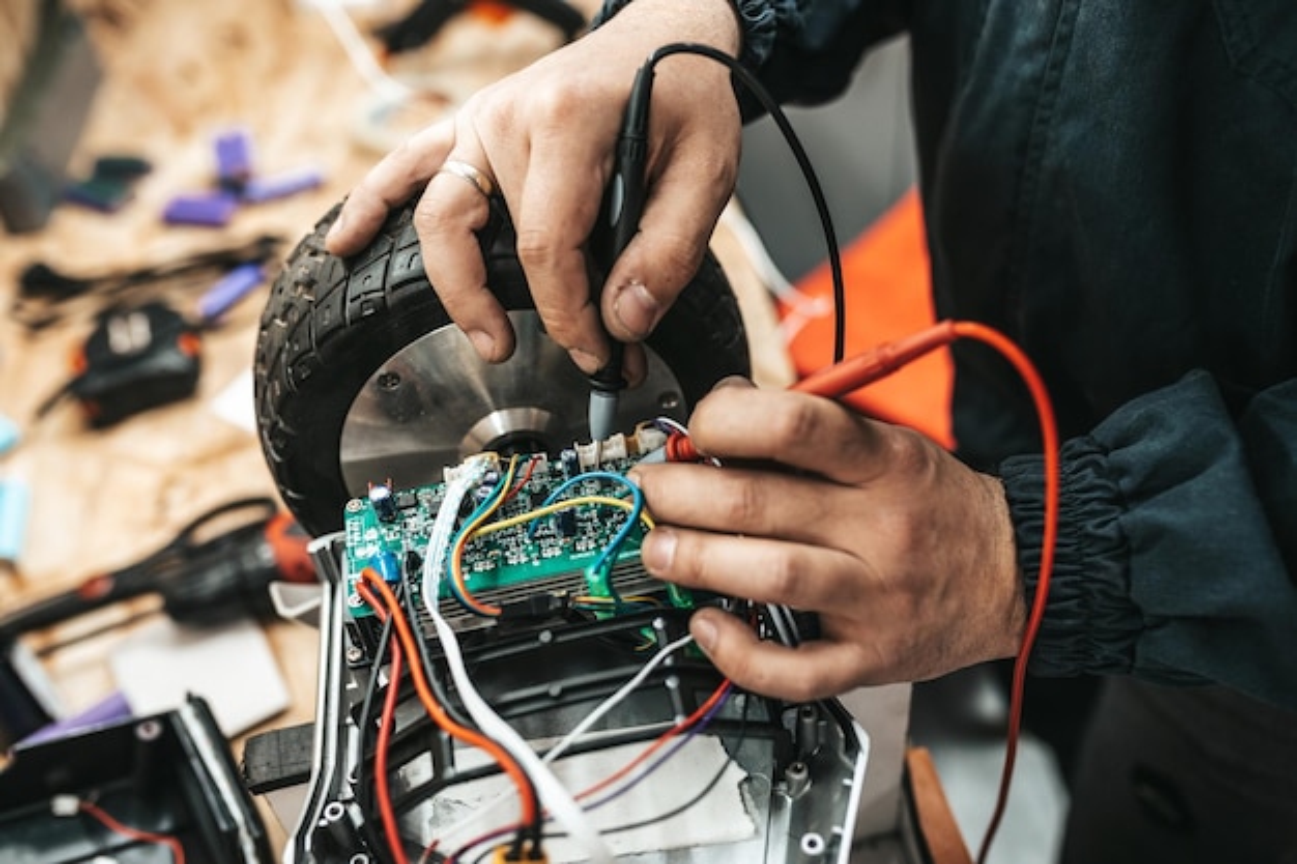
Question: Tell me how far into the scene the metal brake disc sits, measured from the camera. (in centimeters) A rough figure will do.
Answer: 56 cm

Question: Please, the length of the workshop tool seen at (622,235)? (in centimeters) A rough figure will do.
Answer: 13 cm

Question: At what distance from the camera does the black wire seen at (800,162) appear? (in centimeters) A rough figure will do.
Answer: 55 cm

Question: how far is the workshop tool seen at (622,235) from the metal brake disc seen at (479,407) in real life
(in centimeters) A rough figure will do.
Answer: 9 cm

